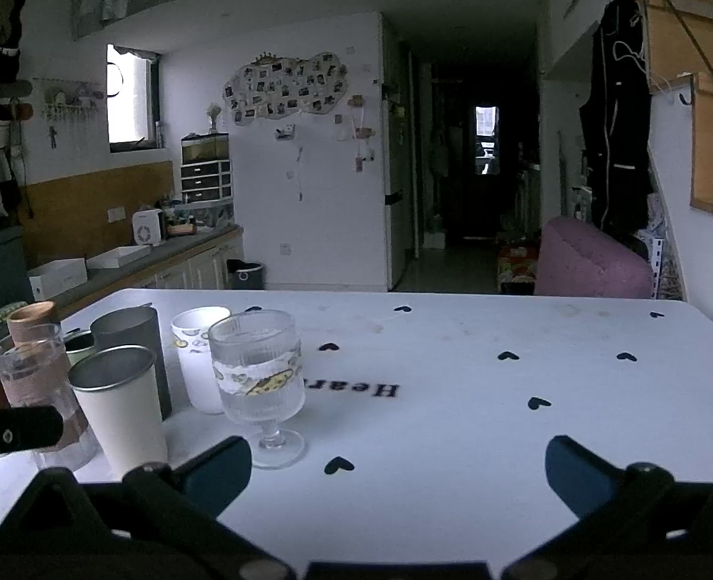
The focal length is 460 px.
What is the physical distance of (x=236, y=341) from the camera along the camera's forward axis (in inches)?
12.61

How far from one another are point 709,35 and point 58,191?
286.4 centimetres

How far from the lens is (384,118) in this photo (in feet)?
9.075

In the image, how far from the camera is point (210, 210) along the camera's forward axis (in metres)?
2.974

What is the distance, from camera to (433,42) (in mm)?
3256

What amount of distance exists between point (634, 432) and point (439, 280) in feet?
9.928

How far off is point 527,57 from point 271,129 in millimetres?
2331

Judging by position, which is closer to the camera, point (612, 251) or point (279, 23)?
point (612, 251)

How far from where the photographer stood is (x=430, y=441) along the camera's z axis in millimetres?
375

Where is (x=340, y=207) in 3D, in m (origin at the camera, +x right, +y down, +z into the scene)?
(-0.112, -0.546, 2.999)

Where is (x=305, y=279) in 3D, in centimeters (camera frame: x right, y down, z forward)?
(-35.8, -7.5, 321.3)

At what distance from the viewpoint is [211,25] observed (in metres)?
2.483

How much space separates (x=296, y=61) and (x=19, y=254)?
81.52 inches

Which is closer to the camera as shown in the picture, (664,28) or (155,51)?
(664,28)

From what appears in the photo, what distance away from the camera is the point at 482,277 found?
10.889 feet

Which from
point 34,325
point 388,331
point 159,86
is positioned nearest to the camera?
point 34,325

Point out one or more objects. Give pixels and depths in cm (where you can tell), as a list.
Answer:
- stemmed glass (259, 380)
- table (515, 391): 44.2 cm

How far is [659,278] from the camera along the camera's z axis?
85.4 centimetres
